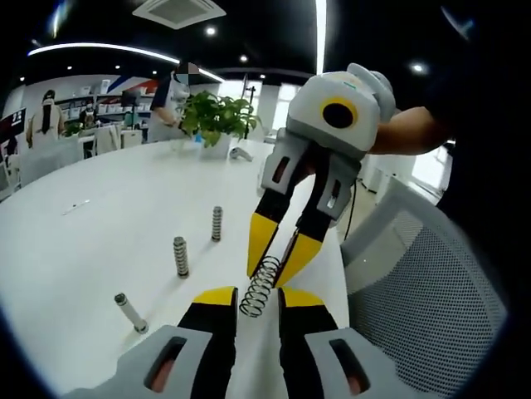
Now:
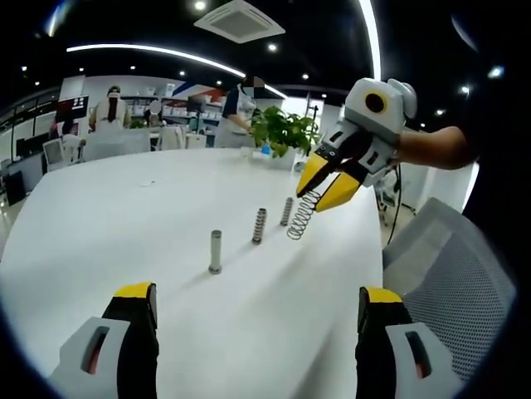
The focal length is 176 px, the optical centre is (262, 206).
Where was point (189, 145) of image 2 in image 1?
[125, 144]
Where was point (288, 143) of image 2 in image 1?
[220, 129]
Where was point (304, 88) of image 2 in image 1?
[242, 70]
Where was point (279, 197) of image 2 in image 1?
[211, 198]
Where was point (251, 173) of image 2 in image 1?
[181, 169]
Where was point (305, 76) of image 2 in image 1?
[244, 58]
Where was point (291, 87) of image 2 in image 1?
[229, 70]
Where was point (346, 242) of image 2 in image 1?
hidden
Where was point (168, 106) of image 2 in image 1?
[103, 104]
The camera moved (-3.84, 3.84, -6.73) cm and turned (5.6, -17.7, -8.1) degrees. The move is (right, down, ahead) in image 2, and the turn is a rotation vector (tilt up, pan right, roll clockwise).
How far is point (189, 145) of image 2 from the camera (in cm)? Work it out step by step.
In image 1: (125, 144)
Lens distortion: too large to triangulate
Depth ≈ 277.2 cm
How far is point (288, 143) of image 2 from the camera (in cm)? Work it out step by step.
In image 1: (220, 129)
Lens distortion: too large to triangulate
Depth ≈ 82.9 cm
